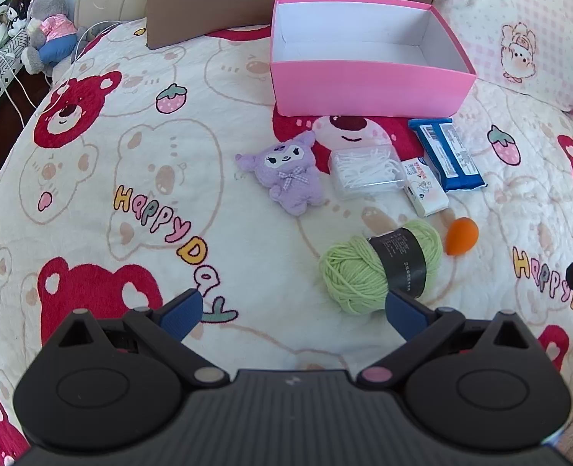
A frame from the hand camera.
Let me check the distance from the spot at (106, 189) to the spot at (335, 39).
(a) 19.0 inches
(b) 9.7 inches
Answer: (a)
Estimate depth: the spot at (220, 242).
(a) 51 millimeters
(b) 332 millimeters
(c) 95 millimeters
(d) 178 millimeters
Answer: (b)
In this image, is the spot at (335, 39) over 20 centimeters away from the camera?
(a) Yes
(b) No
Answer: (a)
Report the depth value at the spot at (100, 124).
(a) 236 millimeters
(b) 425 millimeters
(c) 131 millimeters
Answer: (b)
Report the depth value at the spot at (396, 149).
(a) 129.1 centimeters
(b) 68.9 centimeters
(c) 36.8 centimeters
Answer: (c)
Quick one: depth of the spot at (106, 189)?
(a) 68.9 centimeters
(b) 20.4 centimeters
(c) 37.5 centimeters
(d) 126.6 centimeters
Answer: (c)
